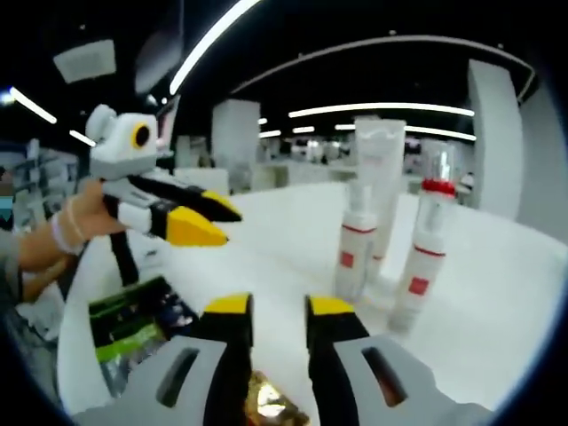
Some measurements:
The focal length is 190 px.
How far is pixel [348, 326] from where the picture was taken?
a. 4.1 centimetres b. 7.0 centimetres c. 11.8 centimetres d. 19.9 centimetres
b
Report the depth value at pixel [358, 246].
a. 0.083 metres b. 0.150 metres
b
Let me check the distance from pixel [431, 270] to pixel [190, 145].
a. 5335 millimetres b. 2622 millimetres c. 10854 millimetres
a
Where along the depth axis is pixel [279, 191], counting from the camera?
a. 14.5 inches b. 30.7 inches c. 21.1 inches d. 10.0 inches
b
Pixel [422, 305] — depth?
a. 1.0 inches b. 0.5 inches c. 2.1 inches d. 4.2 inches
d
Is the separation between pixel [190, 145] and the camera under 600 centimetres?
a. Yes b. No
a
